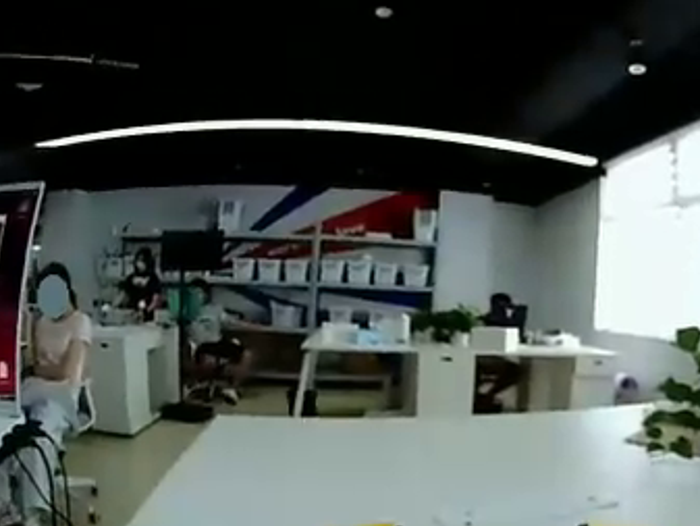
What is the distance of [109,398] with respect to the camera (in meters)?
3.17

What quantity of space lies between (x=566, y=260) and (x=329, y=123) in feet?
10.95

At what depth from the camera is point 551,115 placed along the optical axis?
387.4 centimetres

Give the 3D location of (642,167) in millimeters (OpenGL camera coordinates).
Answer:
(2878, 1102, -3674)

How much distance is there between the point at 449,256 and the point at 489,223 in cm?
76.2

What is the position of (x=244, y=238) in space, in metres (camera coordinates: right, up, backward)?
(-1.408, 0.350, -5.658)

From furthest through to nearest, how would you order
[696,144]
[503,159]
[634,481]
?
1. [503,159]
2. [696,144]
3. [634,481]

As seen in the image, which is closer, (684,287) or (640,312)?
(684,287)

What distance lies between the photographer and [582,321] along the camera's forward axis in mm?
4414

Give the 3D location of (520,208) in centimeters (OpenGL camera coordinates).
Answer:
(238.2, 81.7, -588.5)

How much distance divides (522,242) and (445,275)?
1253 millimetres

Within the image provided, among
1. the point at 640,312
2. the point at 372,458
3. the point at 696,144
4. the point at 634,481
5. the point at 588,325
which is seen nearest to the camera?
the point at 634,481

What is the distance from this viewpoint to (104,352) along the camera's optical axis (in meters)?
3.23

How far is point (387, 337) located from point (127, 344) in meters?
2.31

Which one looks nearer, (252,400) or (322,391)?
(252,400)

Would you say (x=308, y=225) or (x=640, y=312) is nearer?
(x=640, y=312)

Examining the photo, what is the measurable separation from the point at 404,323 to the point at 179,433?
89.44 inches

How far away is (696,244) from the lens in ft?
9.10

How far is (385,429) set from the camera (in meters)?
0.98

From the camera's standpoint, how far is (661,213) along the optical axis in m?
3.30

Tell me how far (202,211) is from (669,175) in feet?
17.84

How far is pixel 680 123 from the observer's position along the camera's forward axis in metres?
3.05

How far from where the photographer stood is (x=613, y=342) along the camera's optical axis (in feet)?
12.26
